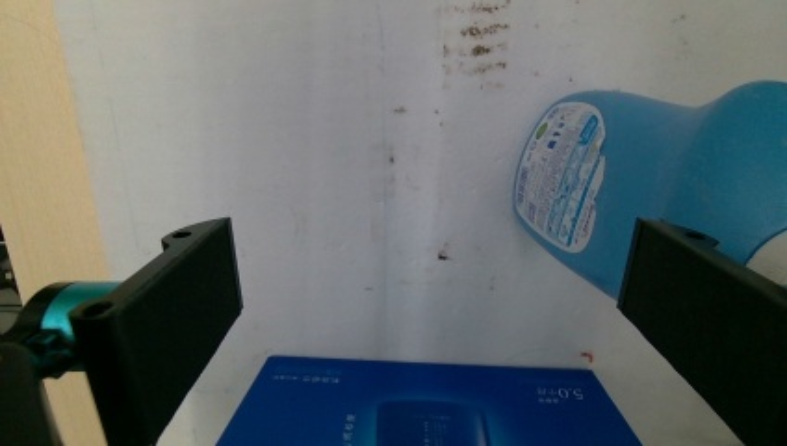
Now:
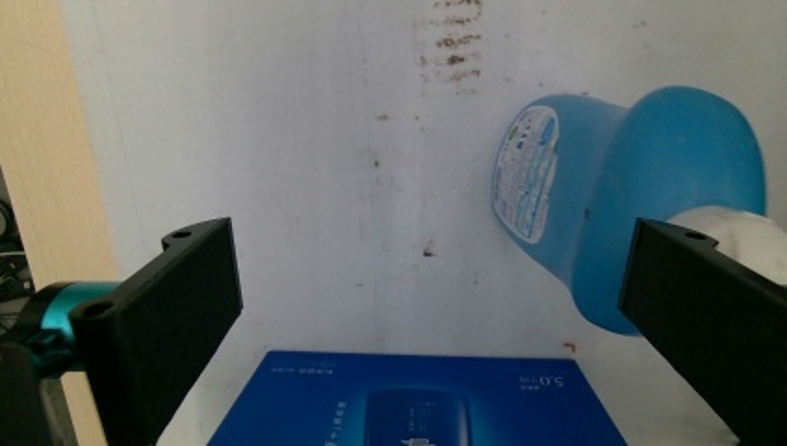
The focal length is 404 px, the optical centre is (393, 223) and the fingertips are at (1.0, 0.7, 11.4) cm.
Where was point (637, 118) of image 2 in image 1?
[724, 116]
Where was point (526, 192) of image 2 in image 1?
[562, 195]
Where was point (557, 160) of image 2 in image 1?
[606, 162]
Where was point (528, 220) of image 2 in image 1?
[566, 226]
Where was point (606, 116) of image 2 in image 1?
[668, 114]
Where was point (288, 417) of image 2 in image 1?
[293, 430]
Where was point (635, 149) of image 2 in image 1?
[724, 152]
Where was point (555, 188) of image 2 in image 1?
[605, 193]
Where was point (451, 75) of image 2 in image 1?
[476, 66]
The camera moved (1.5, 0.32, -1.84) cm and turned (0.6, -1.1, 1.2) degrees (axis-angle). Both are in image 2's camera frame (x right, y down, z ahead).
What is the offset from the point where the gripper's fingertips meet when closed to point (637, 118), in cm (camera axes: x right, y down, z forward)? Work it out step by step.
Same point in image 1: (724, 116)
Lens distortion: small
Without the rotation = (724, 116) rotated by (-0.6, 1.1, -1.2) degrees = (734, 112)
Shift in x = 734 - 637 = 97 px
Pixels from centre = 734 - 393 = 341 px
Depth = (focal length * move right - pixels from centre * move ahead) / shift = (404 * 1.5 - 341 * (-1.84)) / 97 = (606 - (-627.44)) / 97 = 1233.44 / 97 = 12.7 cm
Right of the camera = (x - centre x) * depth / focal length = (637 - 393) * 12.7 / 404 = 7.7 cm
Down from the camera = (y - centre y) * depth / focal length = (118 - 223) * 12.7 / 404 = -3.3 cm
From the fingertips = (right, down, depth) - fingertips = (7.7, -3.3, 12.7) - (1.0, 0.7, 11.4) = (6.7, -4.0, 1.3) cm
Would the fingertips close on that exact spot? no
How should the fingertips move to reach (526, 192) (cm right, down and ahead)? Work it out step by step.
Same point in image 1: (562, 195)
Lens distortion: small
Without the rotation = (562, 195) rotated by (-0.6, 1.1, -1.2) degrees = (570, 195)
Shift in x = 570 - 526 = 44 px
Pixels from centre = 570 - 393 = 177 px
Depth = (focal length * move right - pixels from centre * move ahead) / shift = (404 * 1.5 - 177 * (-1.84)) / 44 = (606 - (-325.68)) / 44 = 931.68 / 44 = 21.2 cm
Right of the camera = (x - centre x) * depth / focal length = (526 - 393) * 21.2 / 404 = 7.0 cm
Down from the camera = (y - centre y) * depth / focal length = (192 - 223) * 21.2 / 404 = -1.6 cm
From the fingertips = (right, down, depth) - fingertips = (7.0, -1.6, 21.2) - (1.0, 0.7, 11.4) = (6.0, -2.3, 9.8) cm
Would the fingertips close on that exact spot? no
